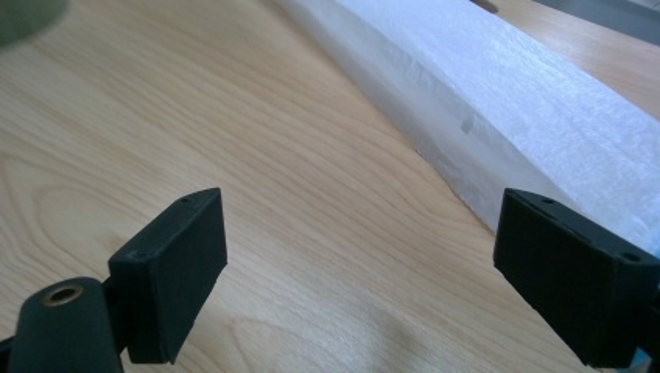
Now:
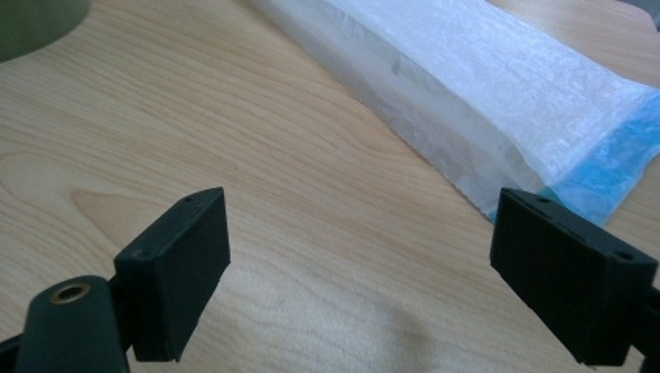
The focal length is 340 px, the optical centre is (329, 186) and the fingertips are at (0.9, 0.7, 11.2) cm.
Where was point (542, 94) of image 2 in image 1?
[611, 159]
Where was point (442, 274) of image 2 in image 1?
out of view
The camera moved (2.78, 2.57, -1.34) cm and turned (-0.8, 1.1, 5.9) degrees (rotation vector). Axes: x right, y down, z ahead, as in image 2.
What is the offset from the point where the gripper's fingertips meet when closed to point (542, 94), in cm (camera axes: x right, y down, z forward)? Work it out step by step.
Match in image 1: (611, 159)
Lens distortion: small
Without the rotation = (611, 159) rotated by (0.8, -1.1, -5.9) degrees = (596, 127)
Shift in x = 596 - 542 = 54 px
Pixels from centre = 596 - 329 = 267 px
Depth = (focal length · move right - pixels from centre · move ahead) / shift = (340 · 2.78 - 267 · (-1.34)) / 54 = (945.2 - (-357.78)) / 54 = 1302.98 / 54 = 24.1 cm
Right of the camera ≈ 15.3 cm
Down from the camera ≈ -6.6 cm
From the fingertips = (right, down, depth) - fingertips = (15.3, -6.6, 24.1) - (0.9, 0.7, 11.2) = (14.4, -7.3, 12.9) cm
Between the fingers? no
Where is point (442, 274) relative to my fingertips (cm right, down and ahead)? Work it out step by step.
Match in image 1: out of view, so can't triangulate
Estimated depth ≈ 14.0 cm
Right of the camera = (x - centre x) · depth / focal length = (442 - 329) · 14.0 / 340 = 4.7 cm
Down from the camera = (y - centre y) · depth / focal length = (274 - 186) · 14.0 / 340 = 3.6 cm
From the fingertips = (right, down, depth) - fingertips = (4.7, 3.6, 14.0) - (0.9, 0.7, 11.2) = (3.8, 2.9, 2.8) cm
Between the fingers? no
